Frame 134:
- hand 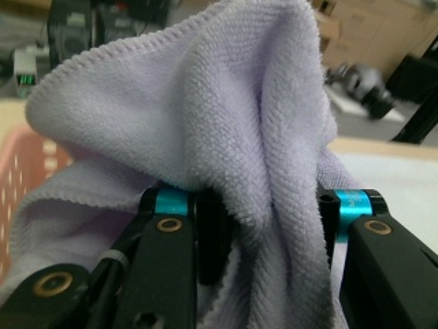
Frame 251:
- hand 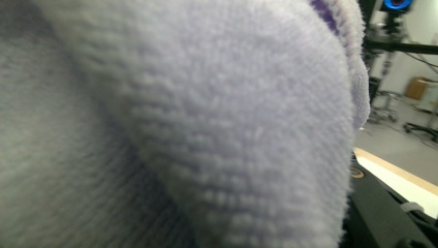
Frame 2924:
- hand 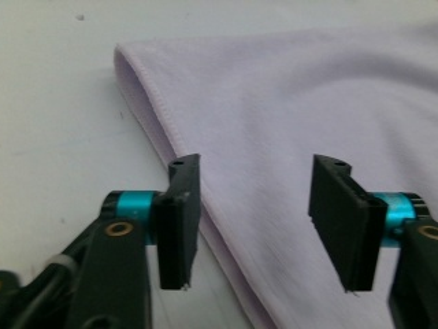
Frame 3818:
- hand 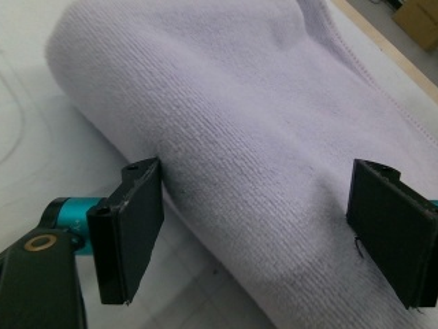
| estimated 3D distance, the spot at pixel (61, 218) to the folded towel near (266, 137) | 6.0 cm |
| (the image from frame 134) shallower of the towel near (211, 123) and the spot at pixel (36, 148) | the towel near (211, 123) |
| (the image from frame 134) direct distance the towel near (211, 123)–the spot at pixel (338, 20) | 294.4 cm |
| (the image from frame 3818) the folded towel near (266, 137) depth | 9.2 cm |
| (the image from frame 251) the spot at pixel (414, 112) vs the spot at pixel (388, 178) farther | the spot at pixel (414, 112) |
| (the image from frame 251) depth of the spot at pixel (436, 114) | 364.9 cm |
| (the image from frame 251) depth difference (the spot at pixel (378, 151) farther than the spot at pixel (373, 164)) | 170.6 cm |
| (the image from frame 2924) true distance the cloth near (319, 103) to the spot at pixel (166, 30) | 12.9 cm |
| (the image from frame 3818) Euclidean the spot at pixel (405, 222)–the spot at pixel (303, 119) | 7.2 cm |
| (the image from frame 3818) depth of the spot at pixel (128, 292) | 6.7 cm |
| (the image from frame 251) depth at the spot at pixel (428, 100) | 378.6 cm |
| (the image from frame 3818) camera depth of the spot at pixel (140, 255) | 7.4 cm |
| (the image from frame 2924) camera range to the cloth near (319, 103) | 21.0 cm |
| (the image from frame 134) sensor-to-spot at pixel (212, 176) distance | 7.8 cm |
